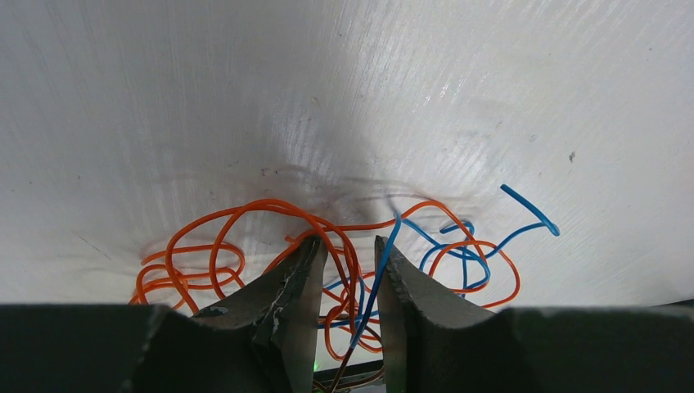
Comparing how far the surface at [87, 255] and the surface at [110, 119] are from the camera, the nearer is the surface at [110, 119].
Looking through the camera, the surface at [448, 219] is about 0.156 m away.
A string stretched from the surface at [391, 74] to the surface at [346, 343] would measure 0.223 m.
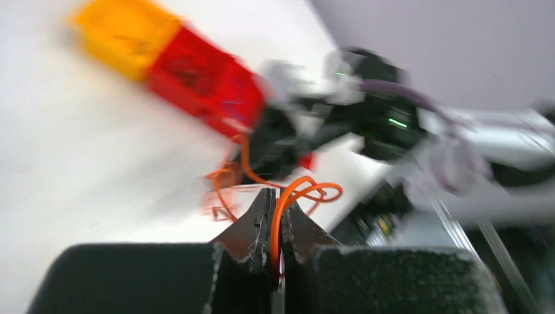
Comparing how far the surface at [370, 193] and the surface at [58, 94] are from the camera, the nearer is the surface at [58, 94].
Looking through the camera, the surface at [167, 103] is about 0.535 m away.
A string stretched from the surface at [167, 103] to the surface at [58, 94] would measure 0.165 m.
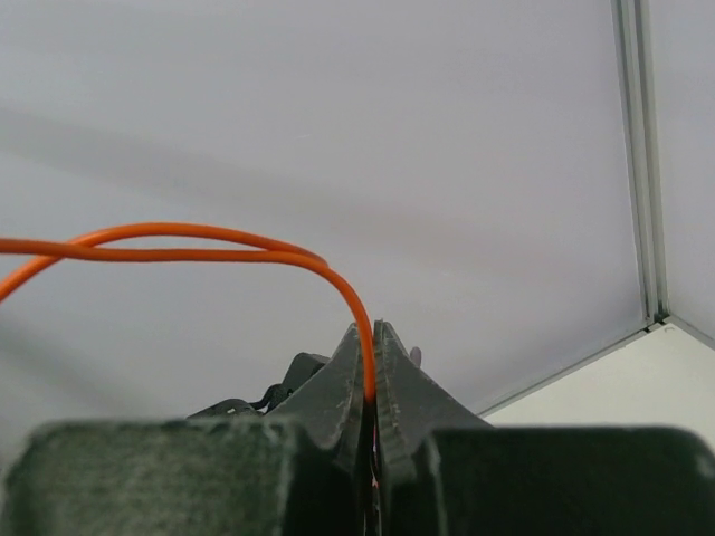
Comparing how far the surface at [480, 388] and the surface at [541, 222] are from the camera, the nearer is the surface at [541, 222].
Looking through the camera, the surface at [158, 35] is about 0.509 m away.
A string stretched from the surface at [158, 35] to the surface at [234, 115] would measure 0.107 m.
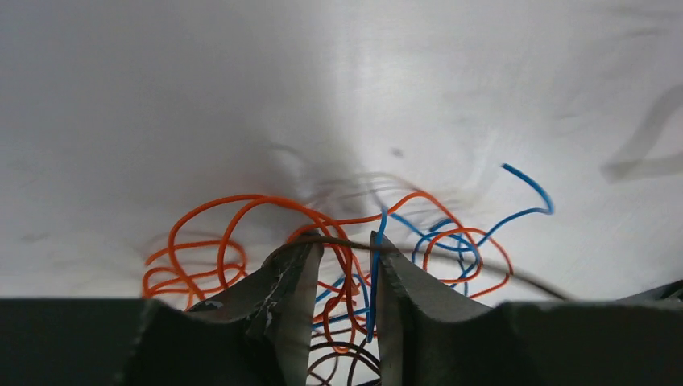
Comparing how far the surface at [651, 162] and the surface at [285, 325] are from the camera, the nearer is the surface at [285, 325].
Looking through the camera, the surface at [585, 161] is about 0.162 m away.
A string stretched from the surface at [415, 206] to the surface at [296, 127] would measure 0.067 m.
